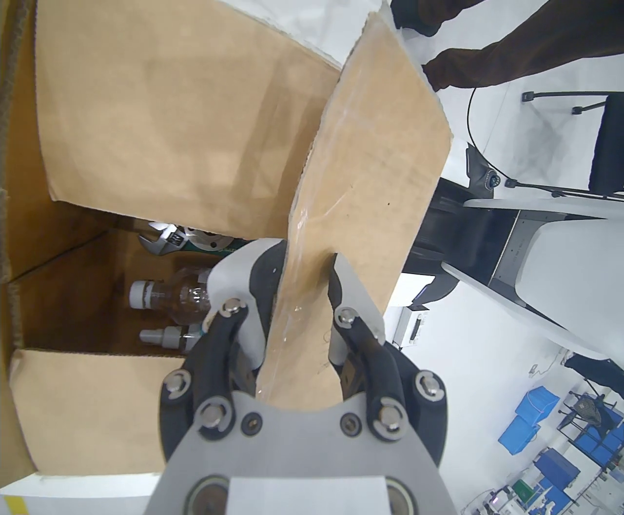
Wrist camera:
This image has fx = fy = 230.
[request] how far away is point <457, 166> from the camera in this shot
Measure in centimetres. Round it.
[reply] 70 centimetres
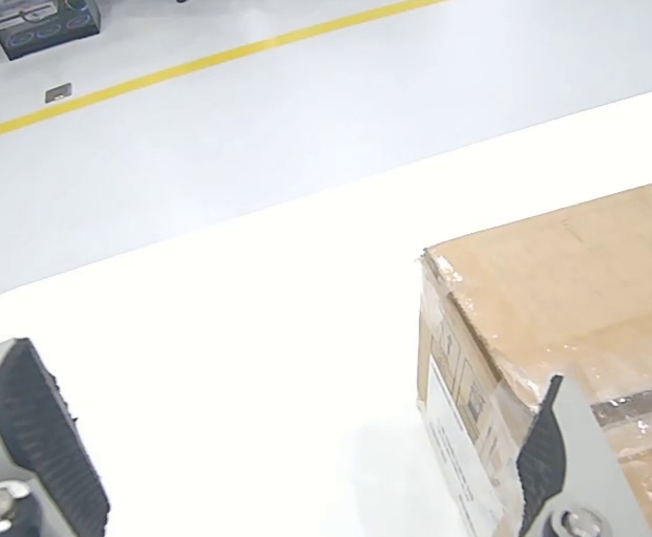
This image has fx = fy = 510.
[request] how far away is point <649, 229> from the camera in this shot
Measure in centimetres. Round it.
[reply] 27 centimetres
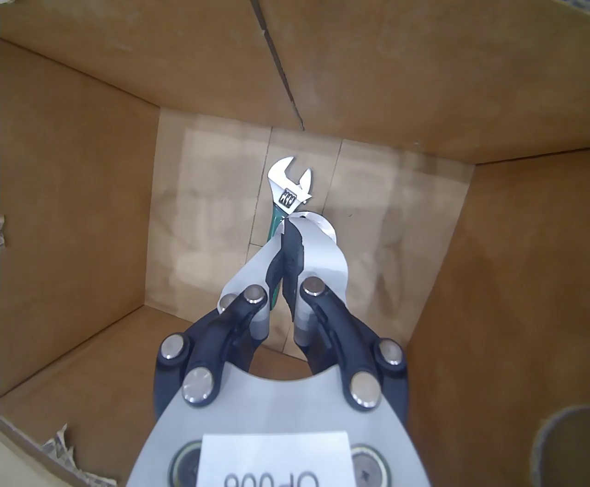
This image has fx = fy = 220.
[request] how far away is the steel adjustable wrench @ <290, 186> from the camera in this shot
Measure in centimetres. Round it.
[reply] 20 centimetres
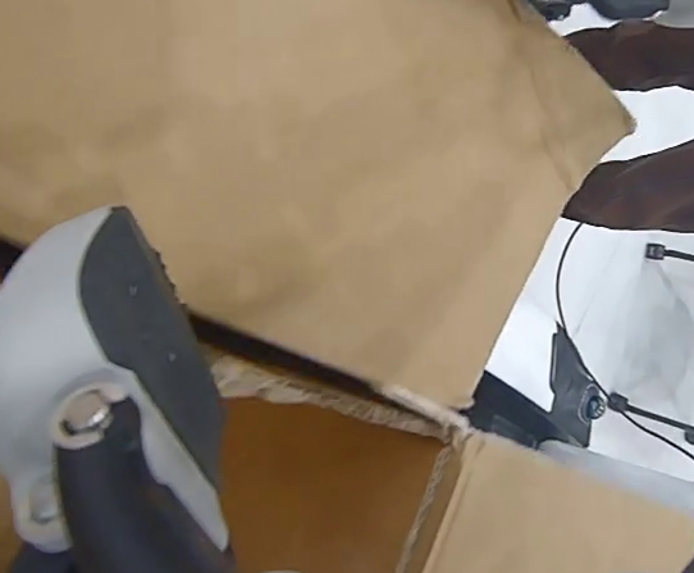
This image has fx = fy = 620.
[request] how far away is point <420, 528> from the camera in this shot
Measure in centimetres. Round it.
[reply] 19 centimetres
